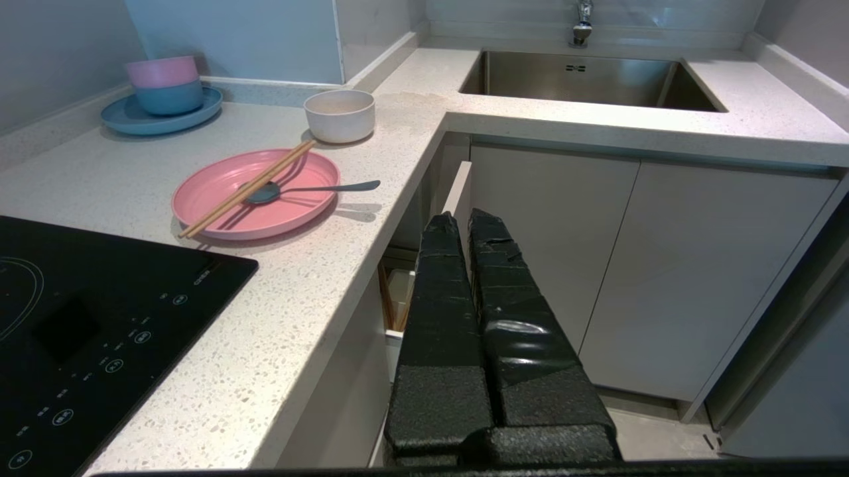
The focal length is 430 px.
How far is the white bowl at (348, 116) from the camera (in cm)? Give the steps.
Actual size ≈ 10.2 cm
Opposite edges: (307, 116), (374, 116)
Size in pixels = 374 - 307 = 67 px
Distance = focal length * actual size / size in pixels = 430 * 10.2 / 67 = 65.5 cm
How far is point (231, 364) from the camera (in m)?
0.351
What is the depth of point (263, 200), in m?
0.521
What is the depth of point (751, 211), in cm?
78.0
